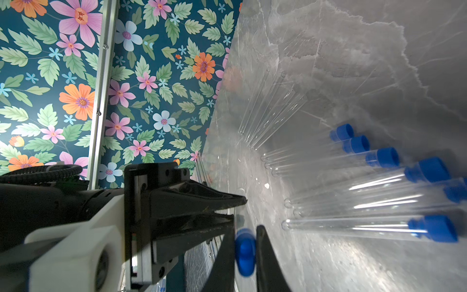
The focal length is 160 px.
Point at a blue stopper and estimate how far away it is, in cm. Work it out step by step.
Location: (343, 133)
Endpoints: (330, 137), (353, 129)
Size in the image = √((353 − 330)² + (137 − 129)²) = 24 px
True size ≈ 2.6 cm
Distance = focal length × true size / size in the image = 160 × 2.6 / 24 = 17.3 cm
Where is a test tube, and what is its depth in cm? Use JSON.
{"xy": [326, 138], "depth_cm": 19.7}
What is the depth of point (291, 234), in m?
0.22
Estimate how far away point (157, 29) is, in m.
0.58
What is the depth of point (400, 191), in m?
0.13
